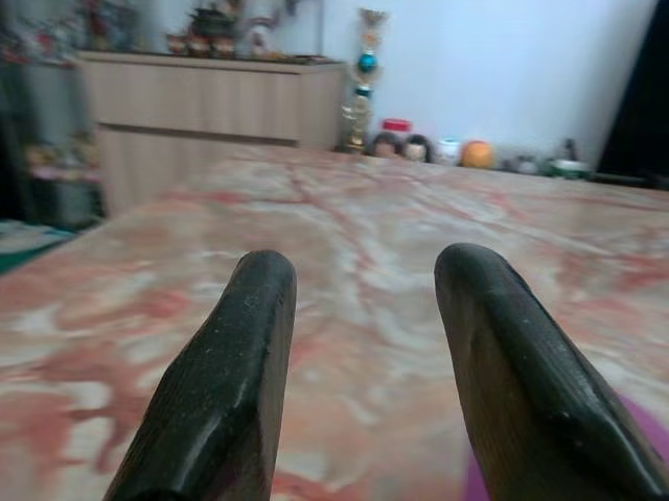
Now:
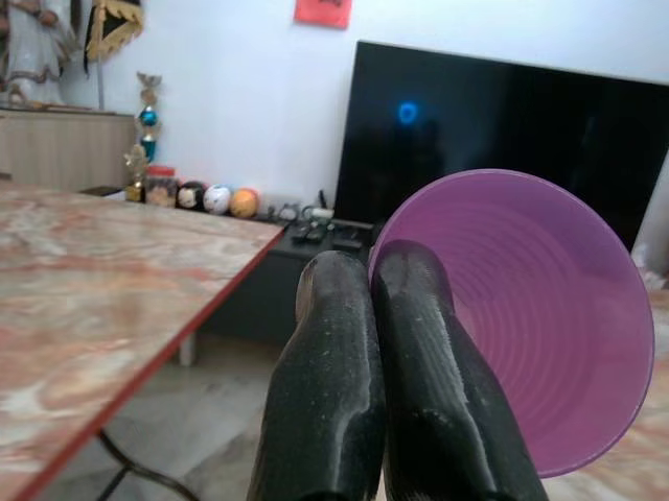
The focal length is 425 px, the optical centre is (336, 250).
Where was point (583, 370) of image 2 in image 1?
out of view
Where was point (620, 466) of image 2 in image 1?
out of view
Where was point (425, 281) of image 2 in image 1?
on the gripper
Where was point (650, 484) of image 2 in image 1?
out of view
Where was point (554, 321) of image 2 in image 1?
out of view
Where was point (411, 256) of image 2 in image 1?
on the gripper
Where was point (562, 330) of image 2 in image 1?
out of view
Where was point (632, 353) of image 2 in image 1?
out of view
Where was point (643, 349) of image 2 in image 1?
out of view
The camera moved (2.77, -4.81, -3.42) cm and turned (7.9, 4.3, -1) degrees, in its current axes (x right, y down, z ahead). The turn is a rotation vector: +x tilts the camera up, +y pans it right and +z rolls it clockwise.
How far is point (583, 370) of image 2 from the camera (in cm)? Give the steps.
Match in image 1: out of view, so can't triangulate
Depth by eye ≈ 11.6 cm
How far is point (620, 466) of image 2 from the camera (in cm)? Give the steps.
Match in image 1: out of view, so can't triangulate
Depth by eye ≈ 37.2 cm
